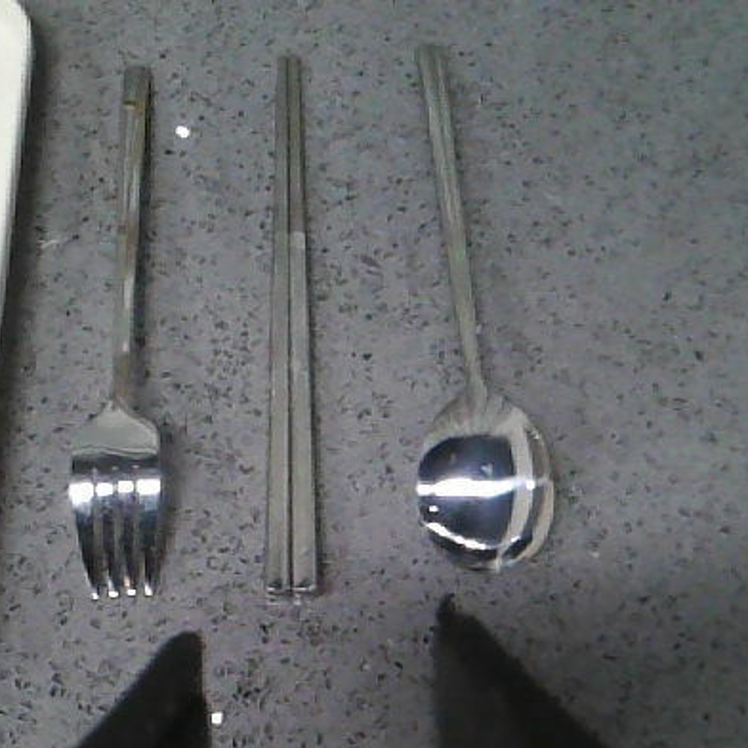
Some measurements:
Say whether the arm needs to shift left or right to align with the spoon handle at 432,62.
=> right
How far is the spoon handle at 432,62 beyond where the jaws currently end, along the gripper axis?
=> about 24.7 centimetres
